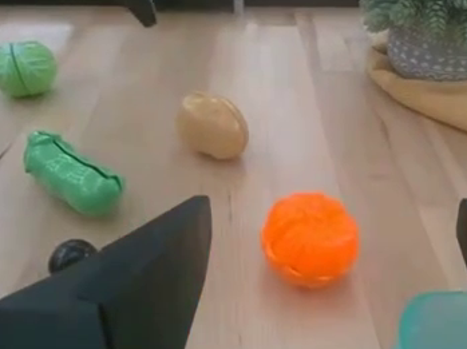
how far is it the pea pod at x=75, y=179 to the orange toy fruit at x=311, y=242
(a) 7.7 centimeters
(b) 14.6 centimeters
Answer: b
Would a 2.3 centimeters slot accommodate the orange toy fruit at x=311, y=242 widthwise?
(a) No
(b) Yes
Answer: a
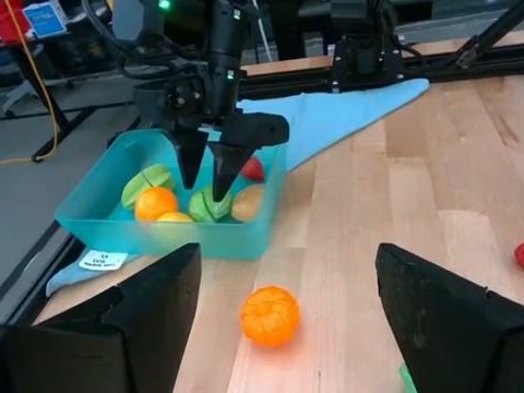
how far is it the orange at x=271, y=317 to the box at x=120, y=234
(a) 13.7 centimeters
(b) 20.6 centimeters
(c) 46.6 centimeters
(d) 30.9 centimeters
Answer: b
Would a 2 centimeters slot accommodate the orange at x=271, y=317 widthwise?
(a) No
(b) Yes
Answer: a
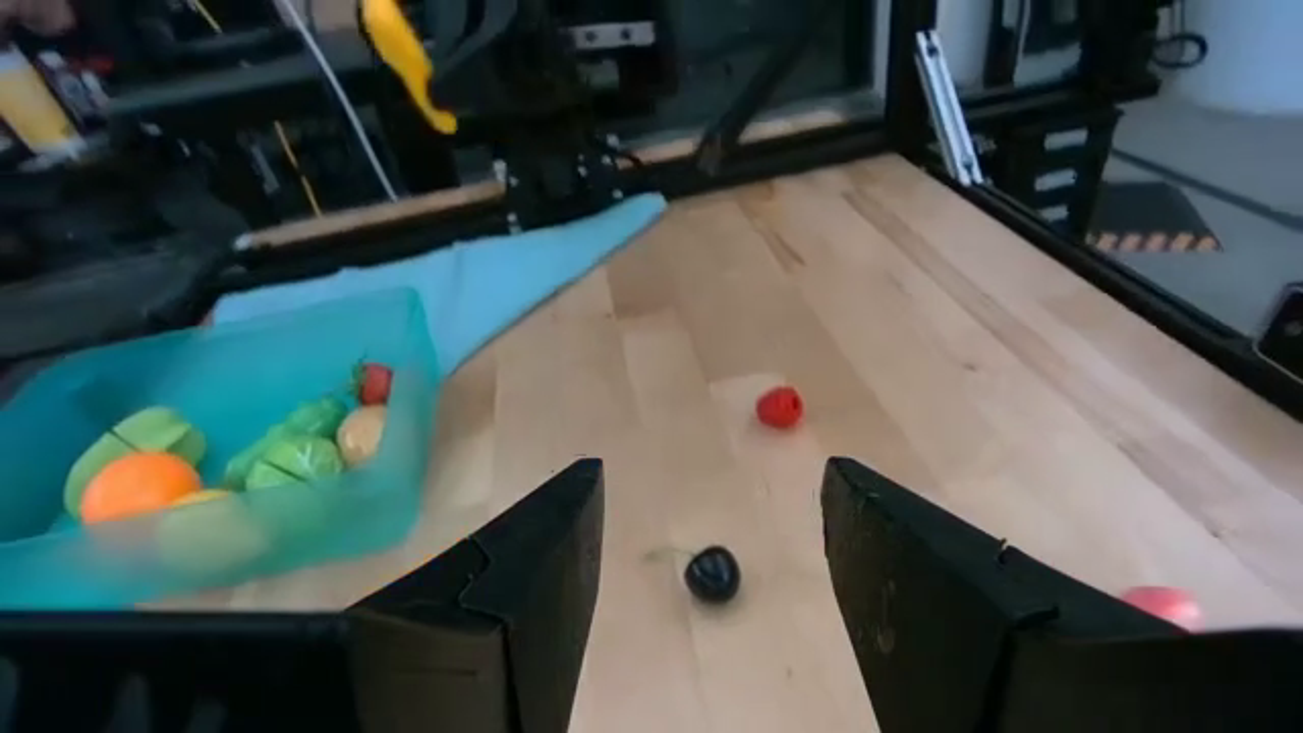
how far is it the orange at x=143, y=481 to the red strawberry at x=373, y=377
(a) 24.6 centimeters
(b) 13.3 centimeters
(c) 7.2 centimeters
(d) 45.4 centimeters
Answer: b
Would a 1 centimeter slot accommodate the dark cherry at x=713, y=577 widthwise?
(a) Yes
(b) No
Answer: b
